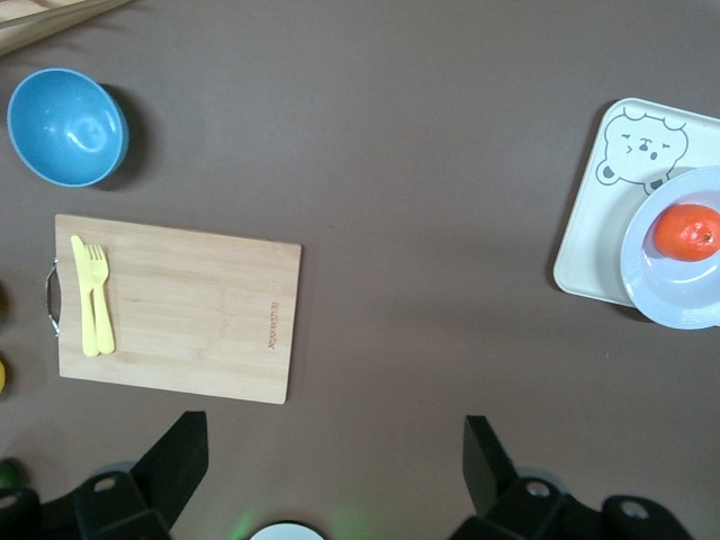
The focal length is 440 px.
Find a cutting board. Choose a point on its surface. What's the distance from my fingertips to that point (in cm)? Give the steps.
Where the fingertips would meet: at (336, 439), depth ≈ 16.4 cm
Cutting board: at (200, 303), depth ≈ 60.7 cm
Forward = object depth - fingertip depth = 60.7 - 16.4 = 44.3 cm
Right of the fingertips ≈ -21.6 cm
Down from the fingertips ≈ -2.3 cm
Total distance = √(forward² + right² + down²) = √(44.3² + (-21.6)² + (-2.3)²) = 49.3 cm
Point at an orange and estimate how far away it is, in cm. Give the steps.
Position in the image: (689, 227)
Edges: (686, 204), (686, 260)
Span in the image = 260 - 204 = 56 px
True span ≈ 7.4 cm
Depth = focal length · true span / span in the image = 440 · 7.4 / 56 = 58.1 cm
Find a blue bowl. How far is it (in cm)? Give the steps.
Position in the image: (65, 124)
Edges: (23, 161), (107, 94)
Span in the image = √((107 - 23)² + (161 - 94)²) = 107 px
True span ≈ 13.1 cm
Depth = focal length · true span / span in the image = 440 · 13.1 / 107 = 53.9 cm
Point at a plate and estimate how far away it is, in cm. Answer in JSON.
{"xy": [676, 293], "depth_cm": 61.9}
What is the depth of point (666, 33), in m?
0.55
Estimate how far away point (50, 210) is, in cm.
58.8
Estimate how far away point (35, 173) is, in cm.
57.8
